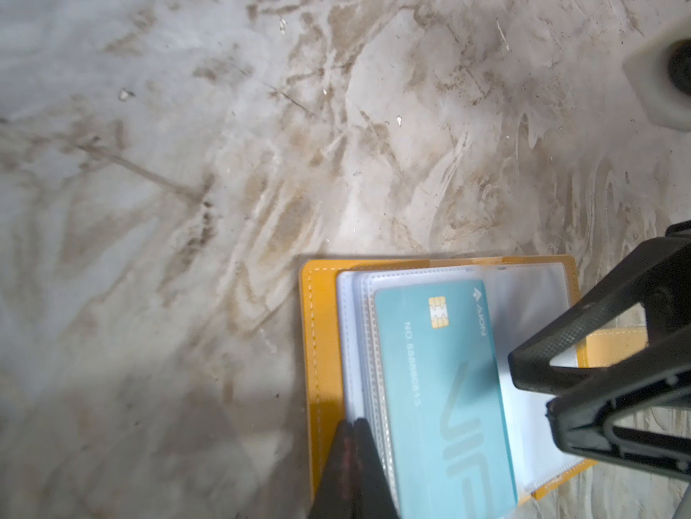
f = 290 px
Q: Where along the depth axis is point [476, 279], counting from the camera? I need it in cm. No need to be exact. Use a full sentence.
A: The image puts point [476, 279] at a depth of 12 centimeters.
Q: Tell me the distance from the viewpoint to point [80, 350]. I need it in cm. No need to be exact. Use a full sentence.
A: The camera is separated from point [80, 350] by 8 centimeters.
Q: How far does the camera sit from point [549, 191]? I need it in cm. No need to be exact. Use a full sentence.
A: Relative to the camera, point [549, 191] sits at a depth of 18 centimeters.
Q: Let me know the depth of point [10, 370]. I need it in cm. No need to be exact. Use a full sentence.
A: As far as I can tell, point [10, 370] is 7 centimeters from the camera.
Q: Between point [10, 370] and point [549, 191], how far is it? I need it in cm. No need to be exact. Use a full sentence.
A: The segment joining point [549, 191] and point [10, 370] has a length of 24 centimeters.
Q: i need the depth for point [267, 449]
I need it in cm. No need to be exact. Use a full sentence.
A: The distance from the camera to point [267, 449] is 9 centimeters.
